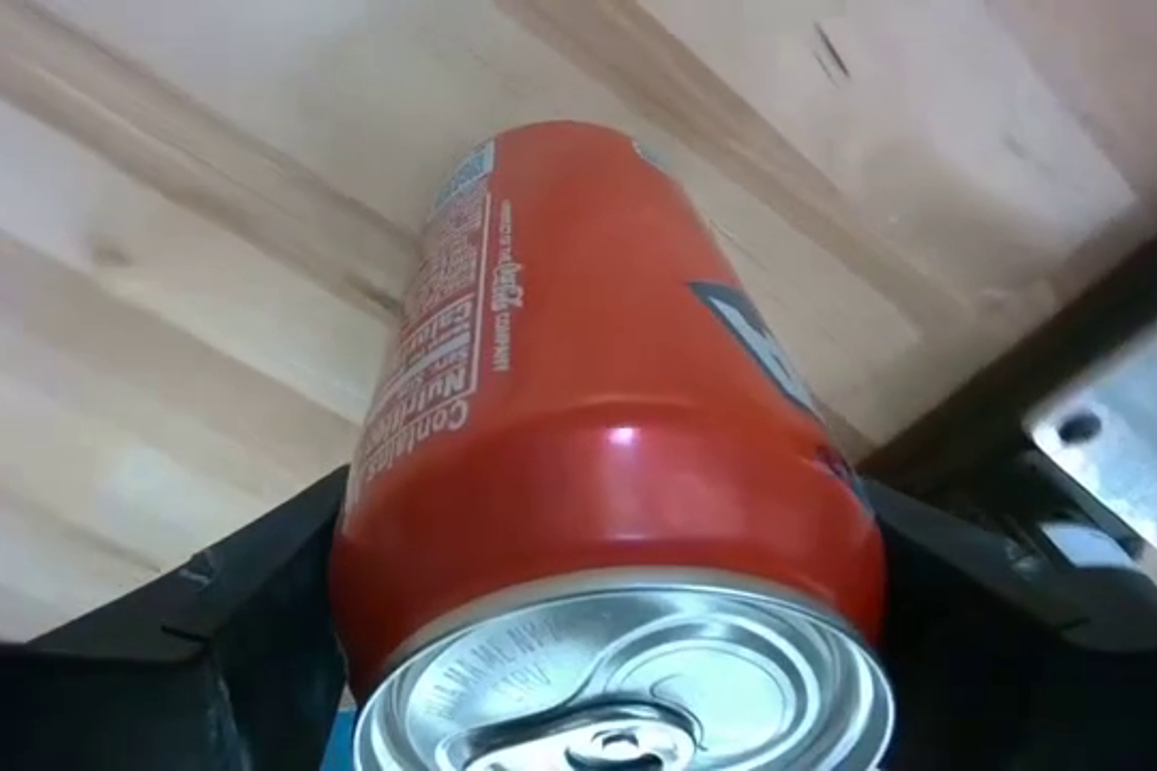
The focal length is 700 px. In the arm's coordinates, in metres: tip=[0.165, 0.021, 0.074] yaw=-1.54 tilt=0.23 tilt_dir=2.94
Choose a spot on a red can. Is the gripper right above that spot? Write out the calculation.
Red can: pixel (607, 553)
Where the gripper would land: (603, 503)
Offset right in the picture: about -0.002 m
Offset up in the picture: about 0.027 m (measured parallel to the ground, though from here the point appears below the landing spot)
Picture right, in the arm's axes = (cos(yaw), sin(yaw)) = (cos(-1.54), sin(-1.54)) = (0.031, -1.000)
Picture up, in the arm's axes = (-sin(yaw), cos(yaw)) = (1.000, 0.031)
Move = offset right * picture right + offset up * picture up = -0.002 * (0.031, -1.000) + 0.027 * (1.000, 0.031) = (0.027, 0.003) m
Target = tip + move = (0.165, 0.021) + (0.027, 0.003) = (0.192, 0.024) m
Distance to move = sqrt(0.027^2 + 0.003^2) = 0.027 m
Lined up (within 0.02 m)? 0.027 >= 0.02, so no
